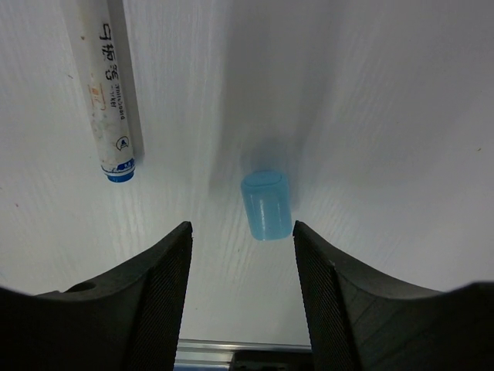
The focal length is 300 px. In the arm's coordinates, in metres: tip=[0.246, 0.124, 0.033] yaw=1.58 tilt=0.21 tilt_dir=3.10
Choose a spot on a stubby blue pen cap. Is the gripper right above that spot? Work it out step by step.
Stubby blue pen cap: pixel (265, 188)
Spot straight below the gripper: (241, 207)
Offset right in the picture ≈ 0.012 m
Offset up in the picture ≈ 0.016 m
Picture right, in the arm's axes = (cos(yaw), sin(yaw)) = (cos(1.58), sin(1.58)) = (-0.009, 1.000)
Picture up, in the arm's axes = (-sin(yaw), cos(yaw)) = (-1.000, -0.009)
Move = offset right * picture right + offset up * picture up = 0.012 * (-0.009, 1.000) + 0.016 * (-1.000, -0.009) = (-0.016, 0.012) m
New position = tip + move = (0.246, 0.124) + (-0.016, 0.012) = (0.230, 0.136) m
Distance to move = sqrt((-0.016)^2 + 0.012^2) = 0.02000 m
Lined up (within 0.02 m)? 0.02000 >= 0.02, so no
